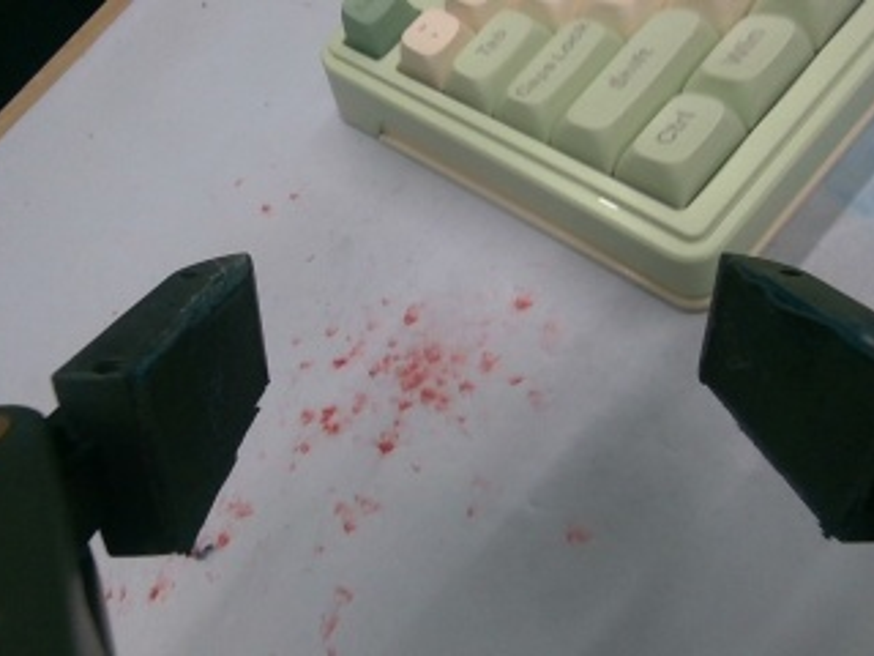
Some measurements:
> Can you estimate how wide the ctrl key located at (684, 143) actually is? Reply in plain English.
About 2.3 cm, judging by the image.
